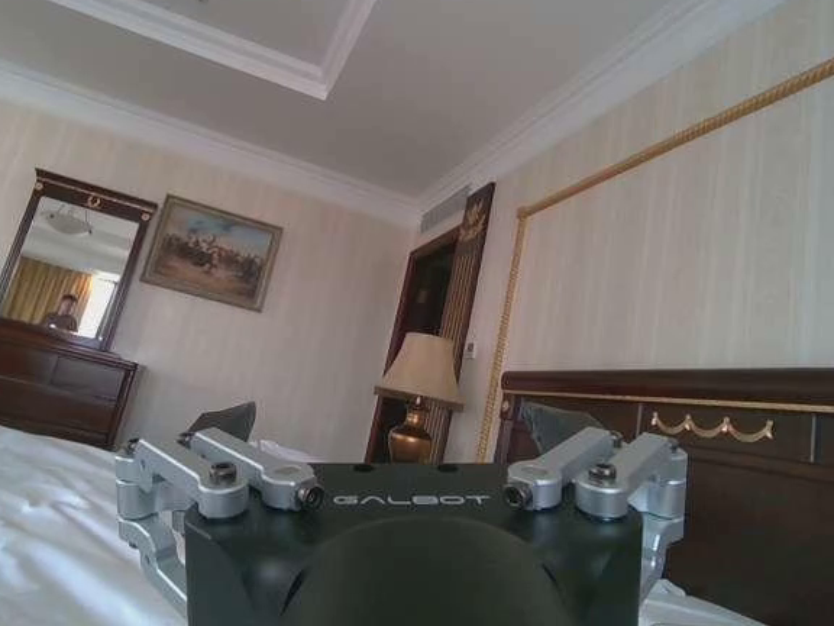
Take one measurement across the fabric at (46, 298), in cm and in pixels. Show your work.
True size ≈ 34.8 cm
Edge pixels: (40, 322), (55, 266)
Apparent size = √((55 − 40)² + (322 − 266)²) = 58 px
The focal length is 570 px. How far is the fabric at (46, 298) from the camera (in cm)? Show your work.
Depth = focal length × true size / apparent size = 570 × 34.8 / 58 = 342.0 cm
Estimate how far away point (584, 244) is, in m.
2.171
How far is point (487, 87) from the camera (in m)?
2.705
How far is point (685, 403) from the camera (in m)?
1.467
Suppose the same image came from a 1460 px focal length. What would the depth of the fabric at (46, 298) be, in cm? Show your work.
Depth = focal length × true size / apparent size = 1460 × 34.8 / 58 = 876.0 cm
